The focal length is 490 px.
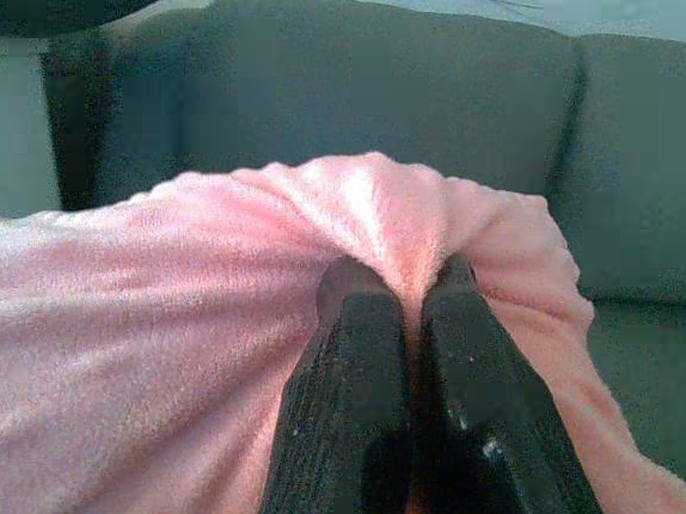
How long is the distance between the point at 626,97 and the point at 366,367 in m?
0.670

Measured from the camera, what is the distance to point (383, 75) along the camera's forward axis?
57.5 cm

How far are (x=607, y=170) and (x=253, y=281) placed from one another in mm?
605

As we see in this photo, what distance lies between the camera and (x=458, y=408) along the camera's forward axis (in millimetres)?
59

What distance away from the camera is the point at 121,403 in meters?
0.085

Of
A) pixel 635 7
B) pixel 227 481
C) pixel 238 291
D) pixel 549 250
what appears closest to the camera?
pixel 227 481

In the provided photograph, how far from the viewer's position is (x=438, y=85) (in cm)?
57.4

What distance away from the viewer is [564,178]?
60.5 centimetres

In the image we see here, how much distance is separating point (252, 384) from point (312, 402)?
3.5 cm

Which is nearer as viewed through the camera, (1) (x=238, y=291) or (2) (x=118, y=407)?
(2) (x=118, y=407)

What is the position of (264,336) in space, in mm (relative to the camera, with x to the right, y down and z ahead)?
(-16, 16, 100)

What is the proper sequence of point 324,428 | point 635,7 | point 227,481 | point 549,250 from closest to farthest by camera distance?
point 324,428 → point 227,481 → point 549,250 → point 635,7

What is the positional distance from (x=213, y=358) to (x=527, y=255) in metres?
0.082

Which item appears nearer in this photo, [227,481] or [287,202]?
[227,481]

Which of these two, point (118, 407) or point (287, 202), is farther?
point (287, 202)

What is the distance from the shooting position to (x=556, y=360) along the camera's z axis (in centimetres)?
10.7

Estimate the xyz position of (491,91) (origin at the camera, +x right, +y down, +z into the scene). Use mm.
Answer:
(184, -204, 578)

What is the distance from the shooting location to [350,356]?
6.5 centimetres

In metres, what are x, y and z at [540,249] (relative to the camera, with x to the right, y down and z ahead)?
(0.054, -0.002, 0.128)

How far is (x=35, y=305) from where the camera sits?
98mm

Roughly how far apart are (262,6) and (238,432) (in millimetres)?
644

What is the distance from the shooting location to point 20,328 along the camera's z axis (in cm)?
9.3

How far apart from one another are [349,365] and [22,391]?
6.1 cm
